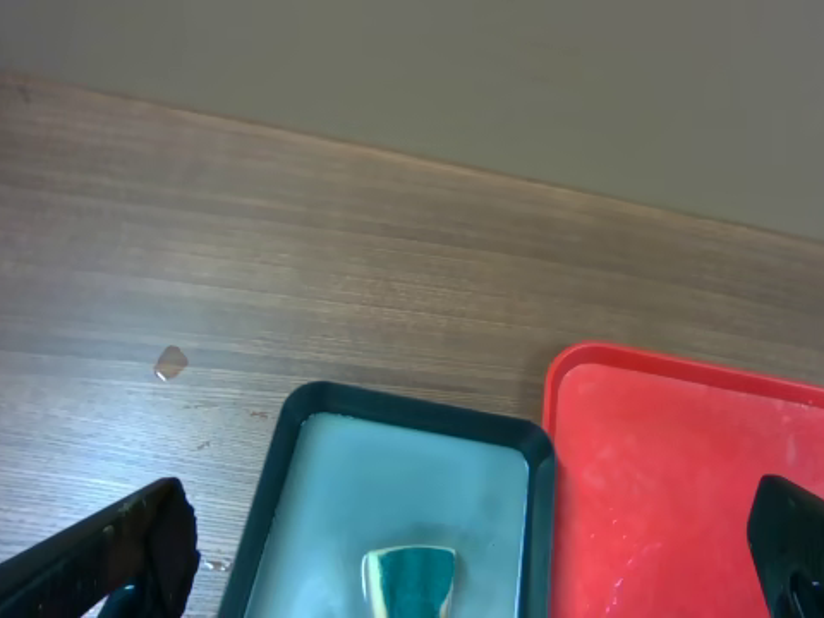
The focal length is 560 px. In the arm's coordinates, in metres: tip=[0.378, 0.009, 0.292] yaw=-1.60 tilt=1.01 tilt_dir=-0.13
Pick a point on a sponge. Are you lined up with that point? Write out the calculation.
Sponge: at (409, 572)
Where the gripper would land if it went straight down: (389, 609)
Error right in the image ≈ 0.008 m
Error up in the image ≈ 0.019 m
Image right, in the arm's axes = (cos(yaw), sin(yaw)) = (cos(-1.60), sin(-1.60)) = (-0.029, -1.000)
Image up, in the arm's axes = (-sin(yaw), cos(yaw)) = (1.000, -0.029)
Move = error right * image right + error up * image up = 0.008 * (-0.029, -1.000) + 0.019 * (1.000, -0.029) = (0.019, -0.009) m
Target = tip + move = (0.378, 0.009) + (0.019, -0.009) = (0.397, 0.000) m
Length of the move = sqrt(0.019^2 + (-0.009)^2) = 0.021 m
Lined up (within 0.02 m)? 0.021 >= 0.02, so no
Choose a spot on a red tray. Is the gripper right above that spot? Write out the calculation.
Red tray: at (672, 428)
Where the gripper would land if it went straight down: (389, 609)
Error right in the image ≈ 0.214 m
Error up in the image ≈ 0.133 m
Image right, in the arm's axes = (cos(yaw), sin(yaw)) = (cos(-1.60), sin(-1.60)) = (-0.029, -1.000)
Image up, in the arm's axes = (-sin(yaw), cos(yaw)) = (1.000, -0.029)
Move = error right * image right + error up * image up = 0.214 * (-0.029, -1.000) + 0.133 * (1.000, -0.029) = (0.127, -0.218) m
Target = tip + move = (0.378, 0.009) + (0.127, -0.218) = (0.505, -0.209) m
Length of the move = sqrt(0.127^2 + (-0.218)^2) = 0.252 m
Lined up (within 0.02 m)? 0.252 >= 0.02, so no
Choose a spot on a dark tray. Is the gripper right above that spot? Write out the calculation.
Dark tray: at (340, 400)
Where the gripper would land if it went straight down: (389, 609)
Error right in the image ≈ -0.047 m
Error up in the image ≈ 0.132 m
Image right, in the arm's axes = (cos(yaw), sin(yaw)) = (cos(-1.60), sin(-1.60)) = (-0.029, -1.000)
Image up, in the arm's axes = (-sin(yaw), cos(yaw)) = (1.000, -0.029)
Move = error right * image right + error up * image up = -0.047 * (-0.029, -1.000) + 0.132 * (1.000, -0.029) = (0.133, 0.043) m
Target = tip + move = (0.378, 0.009) + (0.133, 0.043) = (0.511, 0.052) m
Length of the move = sqrt(0.133^2 + 0.043^2) = 0.140 m
Lined up (within 0.02 m)? 0.140 >= 0.02, so no
